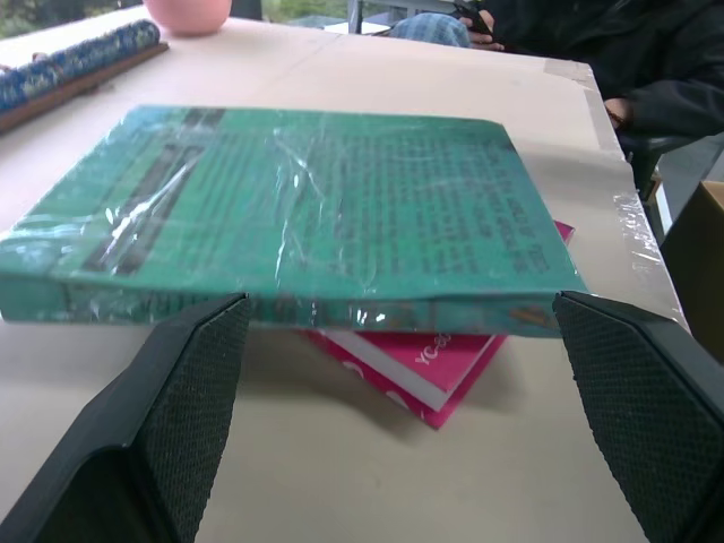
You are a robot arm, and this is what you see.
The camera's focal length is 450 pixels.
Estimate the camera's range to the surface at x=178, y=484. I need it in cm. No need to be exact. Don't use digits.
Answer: six centimetres
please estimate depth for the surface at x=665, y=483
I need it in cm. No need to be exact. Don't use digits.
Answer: seven centimetres
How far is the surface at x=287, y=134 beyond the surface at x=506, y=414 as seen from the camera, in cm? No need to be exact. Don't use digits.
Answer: seven centimetres
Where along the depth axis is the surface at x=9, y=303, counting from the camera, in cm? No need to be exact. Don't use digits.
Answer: sixteen centimetres
